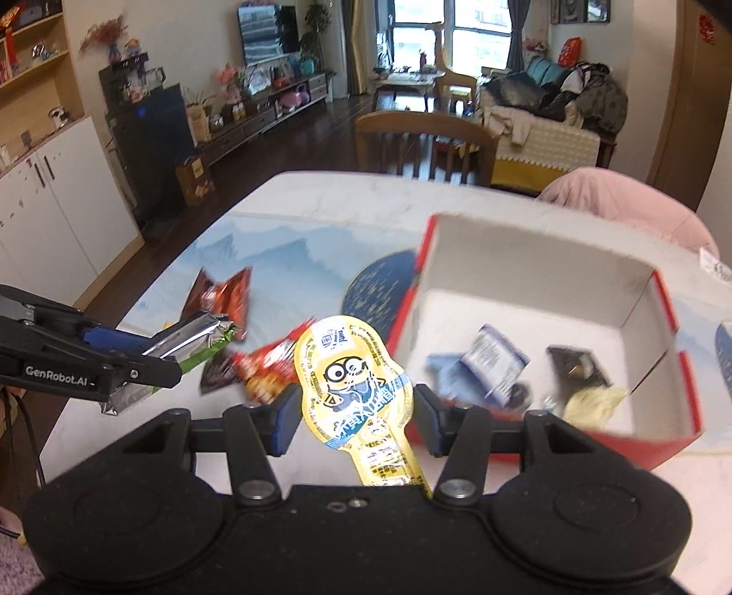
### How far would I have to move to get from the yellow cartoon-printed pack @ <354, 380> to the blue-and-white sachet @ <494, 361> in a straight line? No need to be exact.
8 inches

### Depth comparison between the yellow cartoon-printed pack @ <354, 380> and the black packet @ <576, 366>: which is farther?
the black packet

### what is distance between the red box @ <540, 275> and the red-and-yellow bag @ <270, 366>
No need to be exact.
12 inches

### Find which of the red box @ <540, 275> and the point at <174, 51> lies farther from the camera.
the point at <174, 51>

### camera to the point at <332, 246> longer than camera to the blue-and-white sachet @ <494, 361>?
yes

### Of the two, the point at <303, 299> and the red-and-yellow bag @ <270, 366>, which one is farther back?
the point at <303, 299>

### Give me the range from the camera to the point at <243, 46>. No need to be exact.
100 inches

